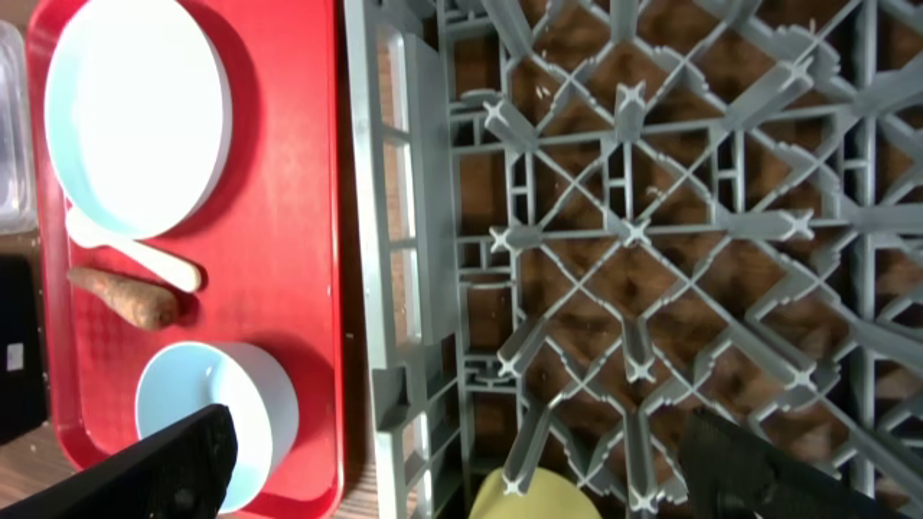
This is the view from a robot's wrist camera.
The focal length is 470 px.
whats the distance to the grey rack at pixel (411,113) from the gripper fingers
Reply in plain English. Approximately 176 mm.
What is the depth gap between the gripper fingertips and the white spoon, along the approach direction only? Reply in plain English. Estimated 286 mm.
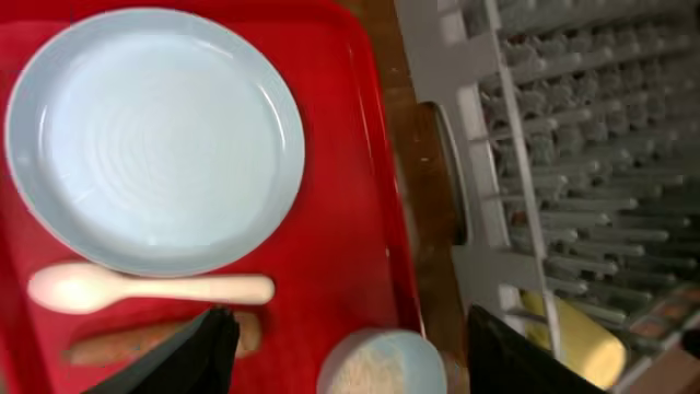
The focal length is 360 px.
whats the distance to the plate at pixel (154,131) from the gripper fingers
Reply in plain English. Approximately 223 mm.
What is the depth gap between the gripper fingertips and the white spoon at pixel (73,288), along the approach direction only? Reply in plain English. Estimated 107 mm.
